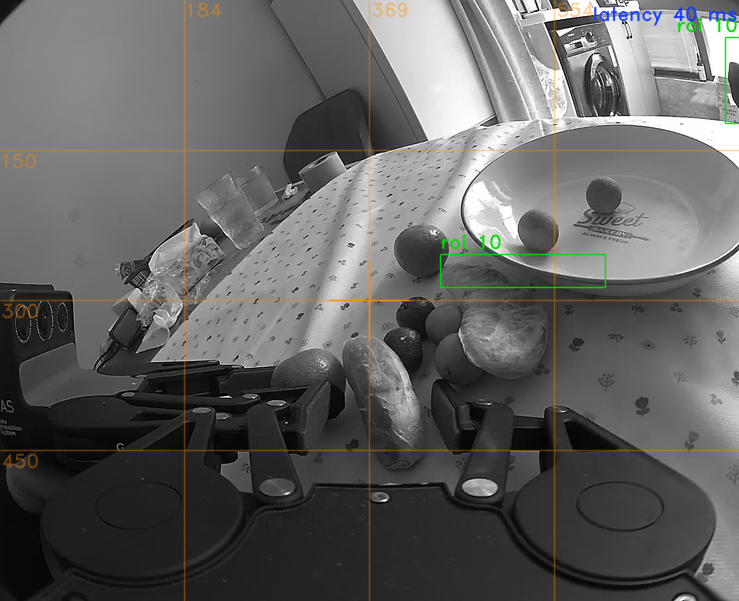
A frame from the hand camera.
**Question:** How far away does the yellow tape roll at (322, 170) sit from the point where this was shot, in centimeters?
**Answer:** about 56.1 cm

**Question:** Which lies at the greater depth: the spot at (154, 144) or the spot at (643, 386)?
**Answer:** the spot at (154, 144)

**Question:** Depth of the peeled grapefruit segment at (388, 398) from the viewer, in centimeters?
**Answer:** about 14.2 cm

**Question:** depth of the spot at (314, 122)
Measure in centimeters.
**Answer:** about 116.7 cm

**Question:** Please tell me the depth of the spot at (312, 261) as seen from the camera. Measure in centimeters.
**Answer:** about 35.6 cm

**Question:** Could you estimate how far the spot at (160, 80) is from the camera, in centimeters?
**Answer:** about 91.9 cm

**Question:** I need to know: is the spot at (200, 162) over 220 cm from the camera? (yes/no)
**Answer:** no

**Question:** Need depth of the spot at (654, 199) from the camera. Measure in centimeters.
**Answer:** about 17.6 cm

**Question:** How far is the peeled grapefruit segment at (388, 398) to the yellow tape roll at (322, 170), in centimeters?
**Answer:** about 51.0 cm

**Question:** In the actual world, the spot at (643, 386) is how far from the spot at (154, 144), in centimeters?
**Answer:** about 148.3 cm

